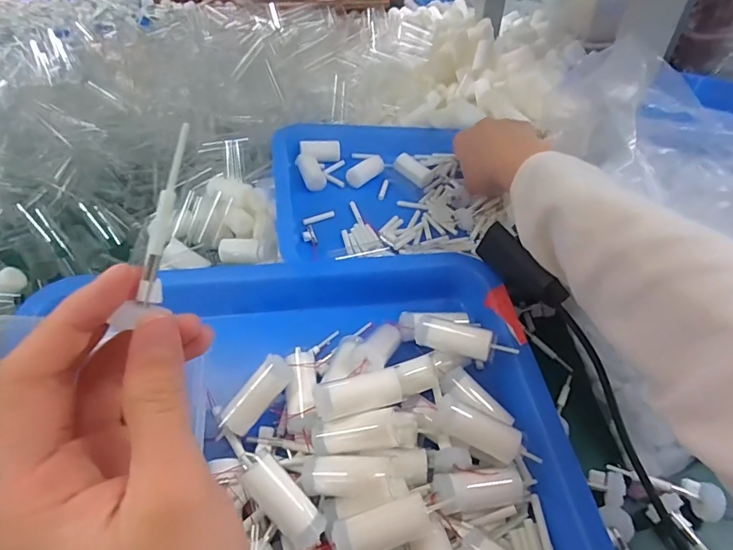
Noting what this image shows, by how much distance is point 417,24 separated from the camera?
63.8cm

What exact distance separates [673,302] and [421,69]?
47.4 centimetres

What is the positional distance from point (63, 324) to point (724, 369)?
0.23 metres

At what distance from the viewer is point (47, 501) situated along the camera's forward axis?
12.6 centimetres

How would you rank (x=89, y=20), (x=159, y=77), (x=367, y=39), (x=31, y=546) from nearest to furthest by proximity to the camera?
1. (x=31, y=546)
2. (x=159, y=77)
3. (x=367, y=39)
4. (x=89, y=20)

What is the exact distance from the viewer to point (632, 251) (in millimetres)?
227

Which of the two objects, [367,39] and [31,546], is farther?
[367,39]

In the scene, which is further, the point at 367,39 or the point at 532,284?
the point at 367,39

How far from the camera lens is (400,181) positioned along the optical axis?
48.1 cm

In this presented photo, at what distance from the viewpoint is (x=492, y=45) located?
0.62 metres

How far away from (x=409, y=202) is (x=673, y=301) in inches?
11.21

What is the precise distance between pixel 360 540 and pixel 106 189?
41.7 cm

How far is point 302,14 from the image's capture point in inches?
28.68

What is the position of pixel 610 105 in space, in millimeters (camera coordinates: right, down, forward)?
(202, -140, 389)

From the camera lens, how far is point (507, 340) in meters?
0.32

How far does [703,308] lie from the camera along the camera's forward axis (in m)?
0.19

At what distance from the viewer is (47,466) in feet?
0.43

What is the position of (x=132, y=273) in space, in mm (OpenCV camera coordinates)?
(-78, 0, 158)

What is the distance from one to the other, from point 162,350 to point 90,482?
4.3cm

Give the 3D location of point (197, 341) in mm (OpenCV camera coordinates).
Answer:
(-63, 25, 176)

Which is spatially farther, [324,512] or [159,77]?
[159,77]

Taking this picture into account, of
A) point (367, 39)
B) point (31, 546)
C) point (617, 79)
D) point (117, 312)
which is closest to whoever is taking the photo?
point (31, 546)
